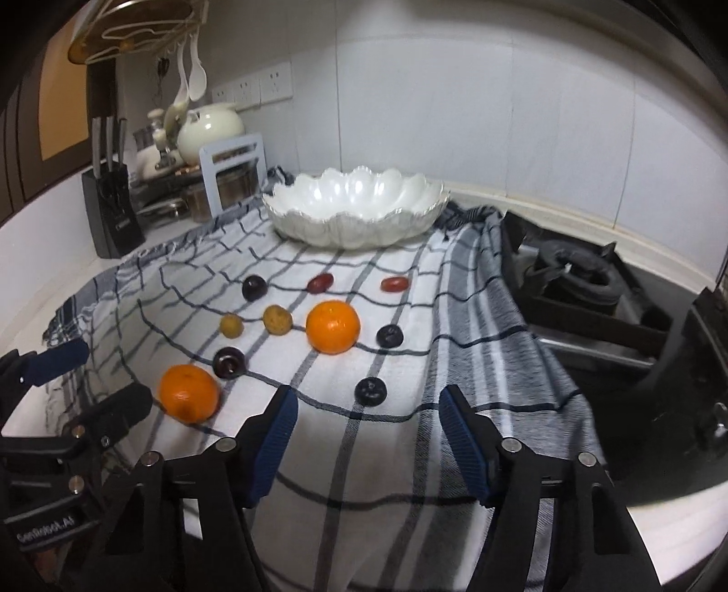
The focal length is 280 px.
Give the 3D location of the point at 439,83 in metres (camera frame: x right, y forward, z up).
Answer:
(0.128, 0.364, 0.410)

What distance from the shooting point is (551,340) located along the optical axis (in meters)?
0.210

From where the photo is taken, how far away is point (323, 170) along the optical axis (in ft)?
1.819

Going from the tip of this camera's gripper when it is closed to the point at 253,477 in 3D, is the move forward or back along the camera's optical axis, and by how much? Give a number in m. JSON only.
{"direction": "back", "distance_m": 0.066}

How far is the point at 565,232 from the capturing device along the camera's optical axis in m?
0.432

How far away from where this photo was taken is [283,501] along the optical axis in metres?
0.134

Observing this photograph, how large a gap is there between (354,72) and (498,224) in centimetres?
40.6

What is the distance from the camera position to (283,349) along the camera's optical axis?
0.763 ft

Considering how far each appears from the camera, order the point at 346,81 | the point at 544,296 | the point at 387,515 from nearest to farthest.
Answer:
1. the point at 387,515
2. the point at 544,296
3. the point at 346,81

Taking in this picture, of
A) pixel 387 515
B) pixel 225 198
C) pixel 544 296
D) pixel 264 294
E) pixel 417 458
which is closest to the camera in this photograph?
pixel 387 515

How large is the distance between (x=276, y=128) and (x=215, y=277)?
1.364ft

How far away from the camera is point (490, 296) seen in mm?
235

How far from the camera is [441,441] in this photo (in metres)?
0.155

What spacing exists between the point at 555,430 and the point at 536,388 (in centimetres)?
3.5

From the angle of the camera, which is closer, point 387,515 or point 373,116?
point 387,515

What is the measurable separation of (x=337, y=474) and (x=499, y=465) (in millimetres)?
114

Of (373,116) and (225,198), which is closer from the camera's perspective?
(373,116)

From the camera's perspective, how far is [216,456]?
6.6cm

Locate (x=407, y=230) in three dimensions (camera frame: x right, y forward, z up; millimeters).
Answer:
(49, 332, 101)

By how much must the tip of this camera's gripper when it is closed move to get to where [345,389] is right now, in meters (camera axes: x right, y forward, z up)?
(-0.018, 0.071, -0.020)

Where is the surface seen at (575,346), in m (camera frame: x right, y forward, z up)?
(0.191, 0.205, -0.031)

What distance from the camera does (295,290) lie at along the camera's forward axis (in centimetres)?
30.1

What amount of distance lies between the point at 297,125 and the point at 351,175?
187 millimetres

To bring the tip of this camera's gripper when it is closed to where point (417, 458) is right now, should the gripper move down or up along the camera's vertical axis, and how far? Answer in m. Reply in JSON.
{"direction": "down", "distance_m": 0.049}

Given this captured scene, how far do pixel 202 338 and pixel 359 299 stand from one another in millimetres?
166

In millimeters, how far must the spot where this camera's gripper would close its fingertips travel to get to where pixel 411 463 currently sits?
60

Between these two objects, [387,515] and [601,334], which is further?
[601,334]
